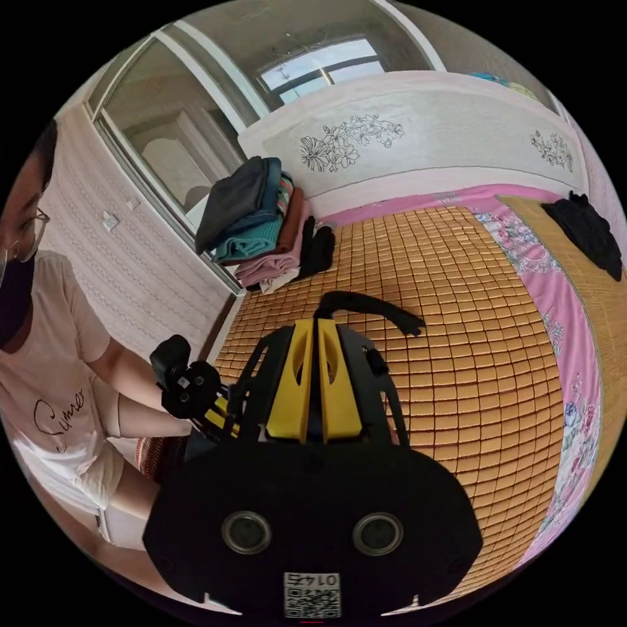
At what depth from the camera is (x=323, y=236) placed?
0.578 m

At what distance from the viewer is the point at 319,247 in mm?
553

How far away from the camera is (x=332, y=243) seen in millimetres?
571
